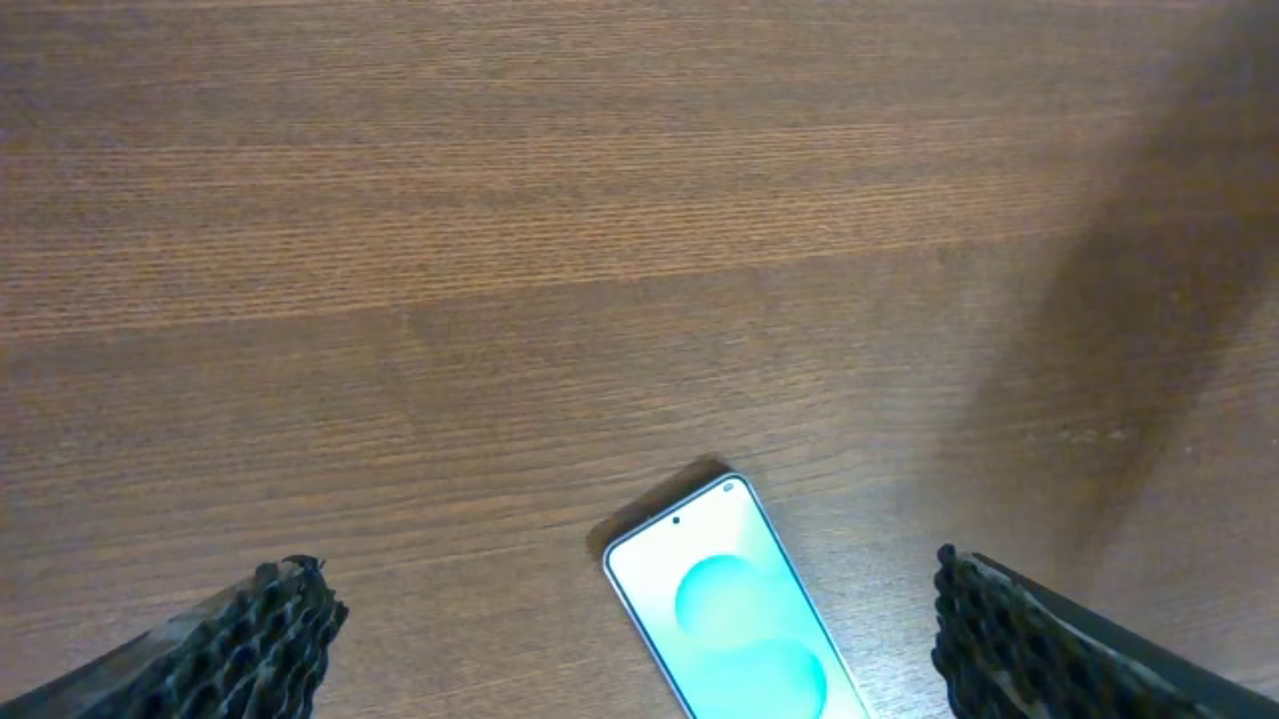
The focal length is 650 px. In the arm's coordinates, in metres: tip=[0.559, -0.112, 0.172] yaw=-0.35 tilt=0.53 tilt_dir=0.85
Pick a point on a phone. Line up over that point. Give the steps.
Phone: at (708, 586)
Going straight down, the gripper lands at: (547, 457)
Error right in the picture ≈ 0.067 m
Error up in the picture ≈ -0.053 m
Picture right, in the arm's axes = (cos(yaw), sin(yaw)) = (cos(-0.35), sin(-0.35)) = (0.939, -0.343)
Picture up, in the arm's axes = (-sin(yaw), cos(yaw)) = (0.343, 0.939)
Move = error right × picture right + error up × picture up = 0.067 × (0.939, -0.343) + (-0.053) × (0.343, 0.939) = (0.045, -0.073) m
New position = tip + move = (0.559, -0.112) + (0.045, -0.073) = (0.604, -0.185) m
Distance to move = √(0.045² + (-0.073)²) = 0.086 m
Lined up before the move (within 0.02 m)? 0.086 ≥ 0.02, so no
